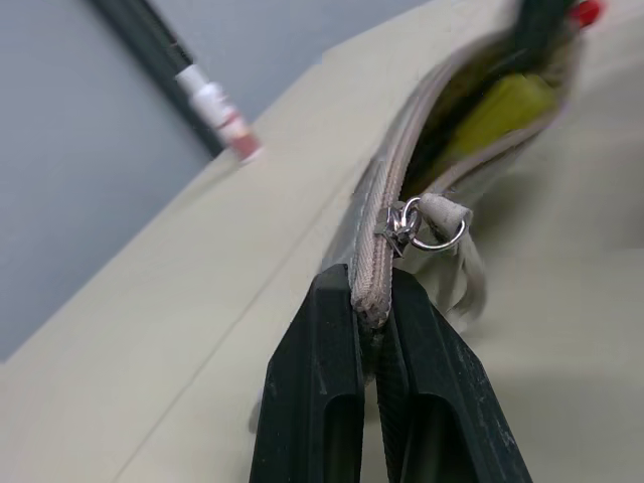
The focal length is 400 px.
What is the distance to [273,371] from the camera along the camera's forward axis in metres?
0.065

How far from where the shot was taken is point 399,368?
0.209 feet

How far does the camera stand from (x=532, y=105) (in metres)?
0.139

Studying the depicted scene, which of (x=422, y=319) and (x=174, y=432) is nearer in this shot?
(x=422, y=319)

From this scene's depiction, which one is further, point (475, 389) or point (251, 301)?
point (251, 301)

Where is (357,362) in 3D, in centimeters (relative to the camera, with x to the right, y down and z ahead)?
(0.6, 1.9, 6.3)

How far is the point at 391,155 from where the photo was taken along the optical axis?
9.8cm

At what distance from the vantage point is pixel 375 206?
87 millimetres

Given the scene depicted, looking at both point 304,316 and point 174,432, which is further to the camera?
point 174,432

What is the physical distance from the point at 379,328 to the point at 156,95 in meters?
0.878

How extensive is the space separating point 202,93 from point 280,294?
0.366m

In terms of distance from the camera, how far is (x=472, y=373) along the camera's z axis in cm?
6.4

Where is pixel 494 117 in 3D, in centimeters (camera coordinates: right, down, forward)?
(6.2, -4.5, 14.1)

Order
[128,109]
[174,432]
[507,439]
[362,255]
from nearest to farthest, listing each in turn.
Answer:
[507,439] < [362,255] < [174,432] < [128,109]

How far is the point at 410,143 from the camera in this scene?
0.101 m

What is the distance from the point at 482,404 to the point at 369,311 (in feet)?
0.077

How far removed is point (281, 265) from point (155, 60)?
66.3 cm

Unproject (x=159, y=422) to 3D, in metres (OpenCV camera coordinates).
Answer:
(-0.099, 0.109, 0.239)

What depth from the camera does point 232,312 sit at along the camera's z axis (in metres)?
0.287

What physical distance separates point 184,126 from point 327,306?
0.878 m

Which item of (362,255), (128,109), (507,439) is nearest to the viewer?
(507,439)

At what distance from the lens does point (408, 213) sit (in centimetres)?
8.6
